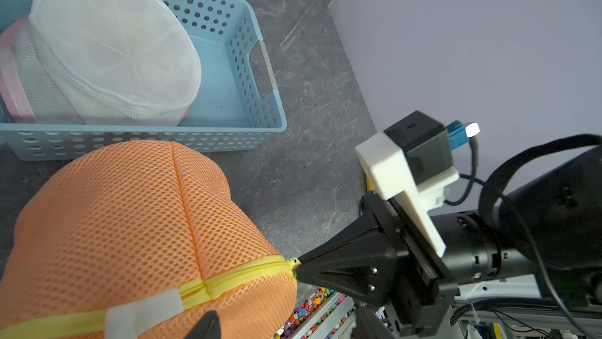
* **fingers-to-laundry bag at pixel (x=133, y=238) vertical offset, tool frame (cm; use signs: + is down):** -1.0
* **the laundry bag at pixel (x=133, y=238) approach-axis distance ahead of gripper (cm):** 4.0
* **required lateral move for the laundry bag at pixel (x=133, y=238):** left
